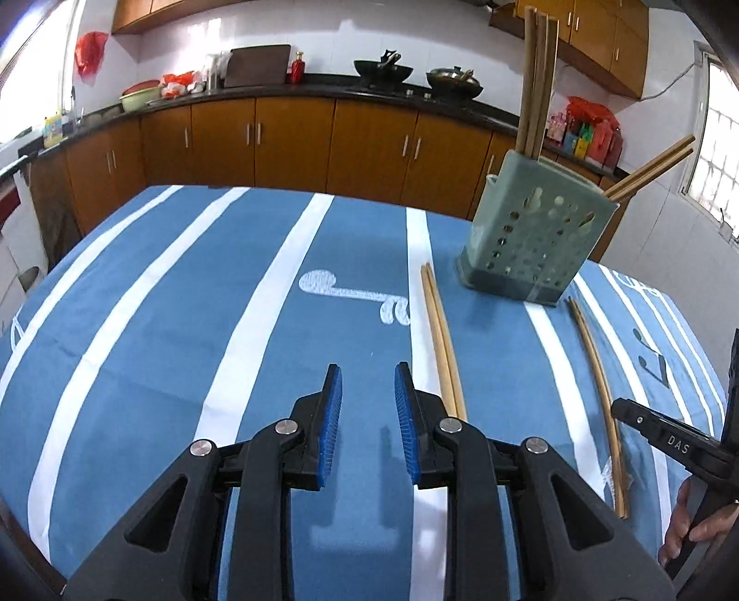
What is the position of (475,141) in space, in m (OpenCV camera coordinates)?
(0.513, -0.762, 1.146)

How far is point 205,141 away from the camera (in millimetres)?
1111

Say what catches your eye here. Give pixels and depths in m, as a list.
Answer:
- green perforated utensil holder (536, 230): 0.224 m
- tablecloth (184, 323): 0.190 m

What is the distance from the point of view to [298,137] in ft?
3.774

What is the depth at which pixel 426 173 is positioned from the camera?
4.183ft

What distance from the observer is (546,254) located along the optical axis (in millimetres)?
241

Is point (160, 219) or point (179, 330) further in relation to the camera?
point (160, 219)

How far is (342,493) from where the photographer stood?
0.127 metres

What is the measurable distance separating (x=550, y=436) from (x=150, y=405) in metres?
0.279

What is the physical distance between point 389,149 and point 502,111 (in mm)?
992

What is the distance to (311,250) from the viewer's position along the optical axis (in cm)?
28.3

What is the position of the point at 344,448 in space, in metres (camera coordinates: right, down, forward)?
(-0.014, 0.084, 0.147)

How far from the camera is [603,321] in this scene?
0.281m

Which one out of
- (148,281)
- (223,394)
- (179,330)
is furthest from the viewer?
(148,281)

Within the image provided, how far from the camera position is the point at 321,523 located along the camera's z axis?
0.368ft

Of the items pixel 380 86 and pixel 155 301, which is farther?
pixel 380 86

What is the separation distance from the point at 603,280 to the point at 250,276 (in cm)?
53.3

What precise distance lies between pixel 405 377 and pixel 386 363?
93 millimetres
